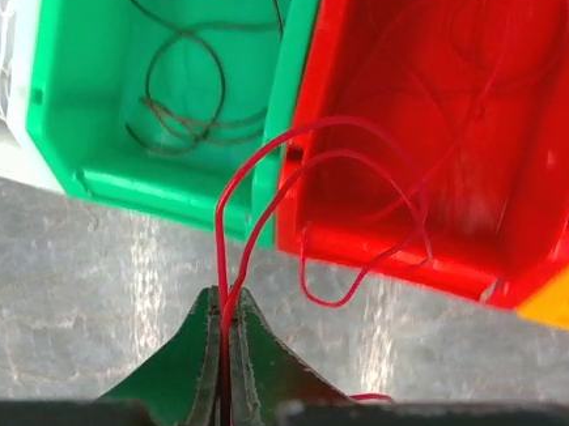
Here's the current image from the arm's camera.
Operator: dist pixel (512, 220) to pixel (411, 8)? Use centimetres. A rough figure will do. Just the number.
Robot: 12
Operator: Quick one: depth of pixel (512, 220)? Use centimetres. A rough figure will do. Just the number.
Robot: 29
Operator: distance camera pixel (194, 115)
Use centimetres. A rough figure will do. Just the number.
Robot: 32
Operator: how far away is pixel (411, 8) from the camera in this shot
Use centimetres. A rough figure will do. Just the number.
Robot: 29
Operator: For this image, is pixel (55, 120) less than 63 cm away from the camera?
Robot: yes
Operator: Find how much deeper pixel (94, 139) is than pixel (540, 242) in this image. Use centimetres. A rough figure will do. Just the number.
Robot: 5
